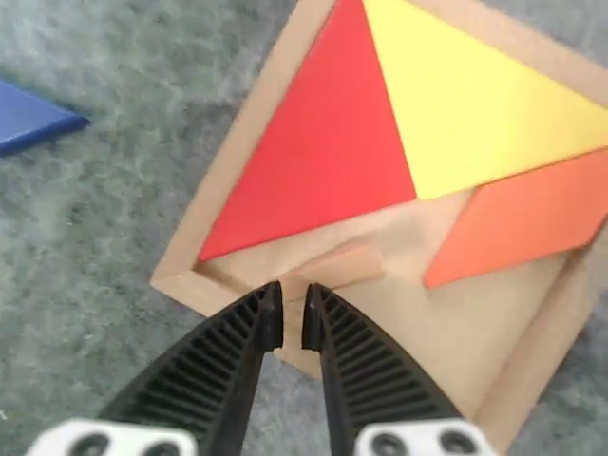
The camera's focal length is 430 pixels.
Depth reading at the big yellow triangle at pixel (x=475, y=104), in cm? A rough figure will do.
Roughly 13 cm from the viewpoint.
Camera-to-surface at (x=389, y=353) range, in cm? A rough figure will do.
Maybe 10 cm.
Tell me the distance from the camera to the surface at (x=308, y=192). Use cm. A rough figure will do.
I'd estimate 13 cm.
Work out how far the surface at (x=84, y=239) is from the big red triangle at pixel (x=323, y=161). Use cm. A rough figure will do.
About 8 cm.
Camera distance of the big red triangle at pixel (x=323, y=161), in cm? A rough figure will do.
Around 13 cm.
